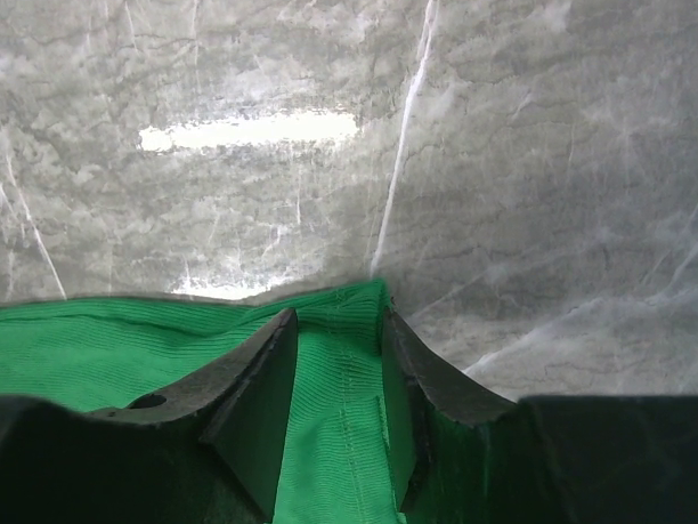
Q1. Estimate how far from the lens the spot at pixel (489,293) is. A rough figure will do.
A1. Around 16 centimetres.

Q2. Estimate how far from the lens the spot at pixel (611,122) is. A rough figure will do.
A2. Around 13 centimetres.

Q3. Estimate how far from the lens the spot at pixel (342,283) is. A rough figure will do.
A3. Around 17 centimetres.

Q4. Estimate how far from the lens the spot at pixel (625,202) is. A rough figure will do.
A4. Around 14 centimetres.

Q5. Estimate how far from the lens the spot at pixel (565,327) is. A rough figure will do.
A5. Around 16 centimetres.

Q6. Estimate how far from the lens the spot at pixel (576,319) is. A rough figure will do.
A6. Around 15 centimetres.

